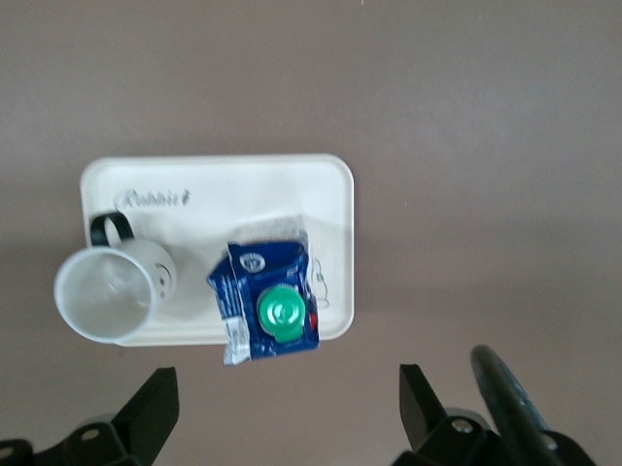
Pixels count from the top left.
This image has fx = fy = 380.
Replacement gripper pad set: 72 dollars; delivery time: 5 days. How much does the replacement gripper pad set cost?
72 dollars

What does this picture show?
A white mug with a black handle and a blue packet with a round green piece on it rest on a white tray, with the dark fingers of a gripper at the bottom edge.

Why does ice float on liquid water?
Ice is less dense than liquid water because water expands when it freezes.

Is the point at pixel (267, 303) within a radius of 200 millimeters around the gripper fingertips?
yes

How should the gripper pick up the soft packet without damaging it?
Grip it gently by its sides, since squeezing hard could crush or tear the soft wrapping.

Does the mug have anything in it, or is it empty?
The mug looks empty.

